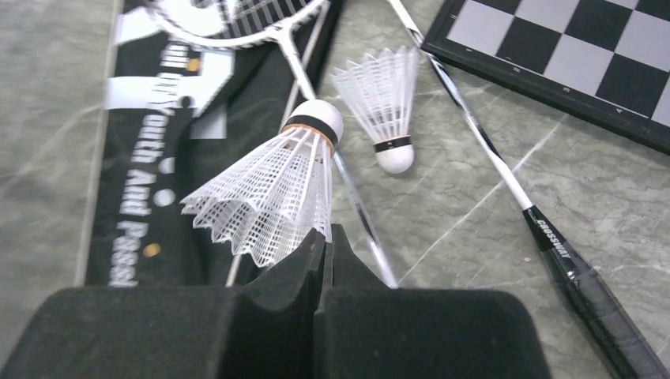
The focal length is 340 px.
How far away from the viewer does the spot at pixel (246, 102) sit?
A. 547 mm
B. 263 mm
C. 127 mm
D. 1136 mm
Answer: B
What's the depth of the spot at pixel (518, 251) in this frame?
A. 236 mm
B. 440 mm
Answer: A
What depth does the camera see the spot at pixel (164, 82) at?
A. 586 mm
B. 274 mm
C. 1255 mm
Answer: B
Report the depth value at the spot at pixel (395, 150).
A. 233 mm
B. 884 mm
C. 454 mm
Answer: A
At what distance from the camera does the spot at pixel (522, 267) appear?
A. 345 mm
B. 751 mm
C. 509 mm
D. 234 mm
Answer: D
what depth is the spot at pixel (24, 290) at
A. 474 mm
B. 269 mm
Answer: B
